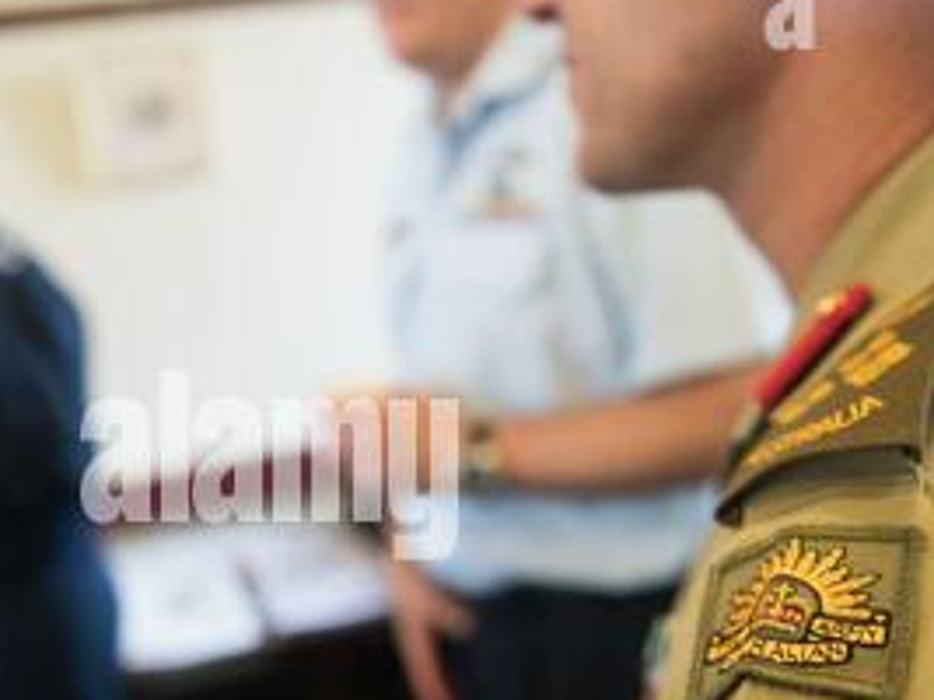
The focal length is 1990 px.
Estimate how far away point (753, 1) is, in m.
1.835
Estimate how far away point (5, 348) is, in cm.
324.4
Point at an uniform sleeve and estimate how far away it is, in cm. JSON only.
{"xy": [33, 393], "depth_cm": 325.0}
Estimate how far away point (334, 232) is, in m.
4.748
